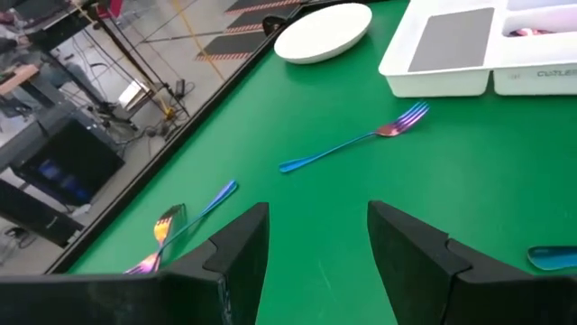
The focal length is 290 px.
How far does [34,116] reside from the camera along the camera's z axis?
100.93 inches

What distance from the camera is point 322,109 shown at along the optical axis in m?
0.460

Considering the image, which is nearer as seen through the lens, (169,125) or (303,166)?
(303,166)

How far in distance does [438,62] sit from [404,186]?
22.4 centimetres

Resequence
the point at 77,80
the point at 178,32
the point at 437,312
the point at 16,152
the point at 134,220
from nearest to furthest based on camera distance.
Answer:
the point at 437,312 → the point at 134,220 → the point at 16,152 → the point at 77,80 → the point at 178,32

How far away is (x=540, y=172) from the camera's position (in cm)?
27.0

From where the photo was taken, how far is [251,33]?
3653 mm

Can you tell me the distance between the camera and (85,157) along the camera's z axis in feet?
8.290

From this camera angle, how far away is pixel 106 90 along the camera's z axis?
3.447m

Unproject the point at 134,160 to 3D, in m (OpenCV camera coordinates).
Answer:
(-1.477, -0.057, 2.746)

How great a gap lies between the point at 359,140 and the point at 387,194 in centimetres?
9.6

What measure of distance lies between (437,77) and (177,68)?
4.013m

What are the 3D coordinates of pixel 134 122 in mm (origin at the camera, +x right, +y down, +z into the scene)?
(-1791, -503, 3329)

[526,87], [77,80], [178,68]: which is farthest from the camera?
[178,68]

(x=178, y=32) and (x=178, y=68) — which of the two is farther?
(x=178, y=32)

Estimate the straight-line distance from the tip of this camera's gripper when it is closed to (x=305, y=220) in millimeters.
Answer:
229

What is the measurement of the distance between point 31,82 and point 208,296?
3.345m

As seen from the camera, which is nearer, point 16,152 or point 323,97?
point 323,97

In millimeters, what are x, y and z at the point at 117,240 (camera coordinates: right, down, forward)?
(-260, 111, 435)

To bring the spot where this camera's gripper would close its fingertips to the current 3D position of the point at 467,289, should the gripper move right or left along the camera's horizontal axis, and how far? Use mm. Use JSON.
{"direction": "right", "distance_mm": 23}

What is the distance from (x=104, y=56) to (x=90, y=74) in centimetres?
28.8

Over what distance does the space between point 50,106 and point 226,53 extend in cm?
185.7

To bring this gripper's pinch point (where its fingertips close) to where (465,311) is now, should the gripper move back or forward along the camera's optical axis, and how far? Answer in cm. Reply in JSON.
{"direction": "back", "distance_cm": 5.4}

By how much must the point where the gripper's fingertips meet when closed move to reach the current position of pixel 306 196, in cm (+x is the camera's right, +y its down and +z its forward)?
(0.8, 1.8, 24.8)

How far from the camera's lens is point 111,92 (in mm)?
3483

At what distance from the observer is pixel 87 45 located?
10.592 feet

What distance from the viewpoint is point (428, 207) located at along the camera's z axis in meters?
0.289
